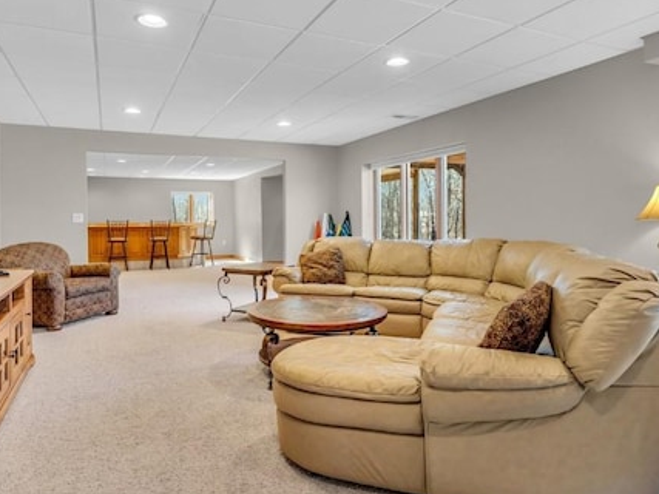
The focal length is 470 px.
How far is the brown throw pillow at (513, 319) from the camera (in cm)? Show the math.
Edge pixels: (546, 282), (506, 351)
Actual span: about 33.1 cm
Span in pixels = sqrt((546 - 506)^2 + (351 - 282)^2) = 80 px
Distance = focal length * actual span / span in pixels = 470 * 33.1 / 80 = 194.5 cm
